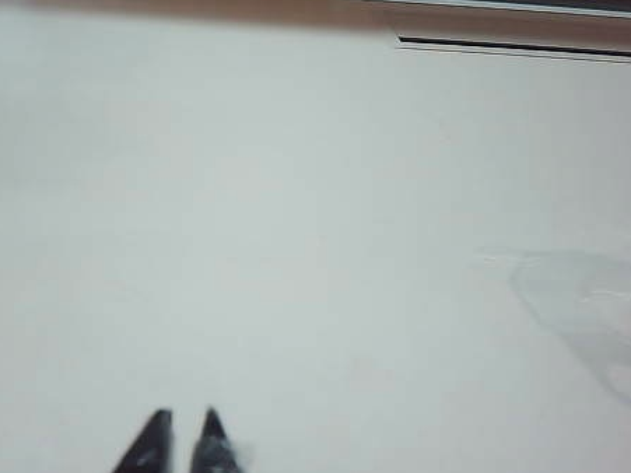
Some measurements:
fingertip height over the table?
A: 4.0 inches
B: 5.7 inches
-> B
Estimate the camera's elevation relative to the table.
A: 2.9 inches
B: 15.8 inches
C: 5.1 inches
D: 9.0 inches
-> D
